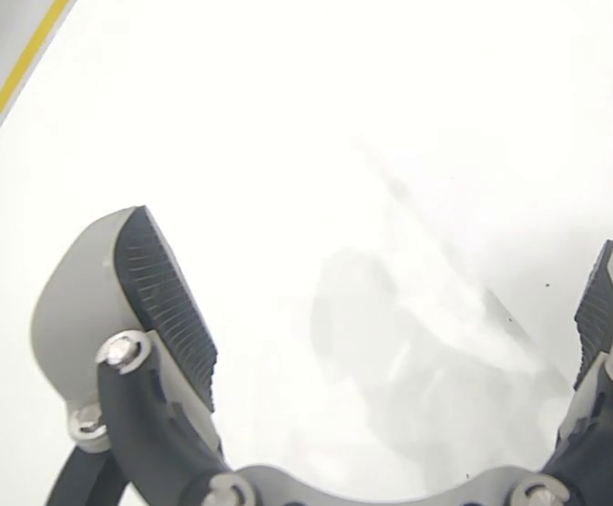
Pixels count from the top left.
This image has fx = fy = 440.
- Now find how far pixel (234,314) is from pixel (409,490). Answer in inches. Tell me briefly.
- The 3D distance between pixel (409,490) and pixel (234,314) comes to 4.1 in.
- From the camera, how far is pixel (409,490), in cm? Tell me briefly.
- Pixel (409,490) has a depth from the camera of 16.6 cm.
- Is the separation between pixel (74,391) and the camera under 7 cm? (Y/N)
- N
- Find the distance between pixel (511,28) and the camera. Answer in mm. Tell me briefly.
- Seen from the camera, pixel (511,28) lies at a depth of 151 mm.
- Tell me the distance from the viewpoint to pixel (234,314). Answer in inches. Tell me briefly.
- The camera sees pixel (234,314) at a depth of 8.3 in.
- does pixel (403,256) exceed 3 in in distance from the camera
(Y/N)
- Y
